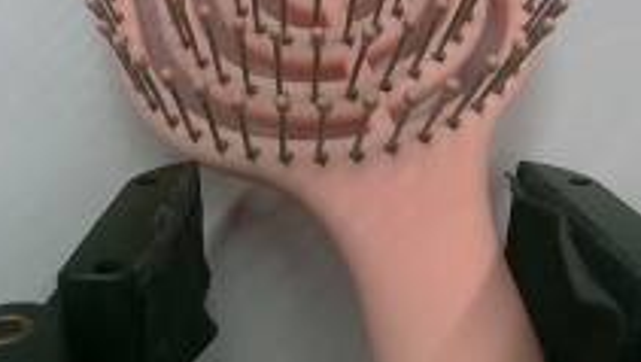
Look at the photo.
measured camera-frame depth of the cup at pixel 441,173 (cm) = cup not found
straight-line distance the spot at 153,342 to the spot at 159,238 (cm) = 1.2
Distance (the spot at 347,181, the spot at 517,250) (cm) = 2.5
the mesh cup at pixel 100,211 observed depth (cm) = can't see any mesh cup
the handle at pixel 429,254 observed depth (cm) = 7.9
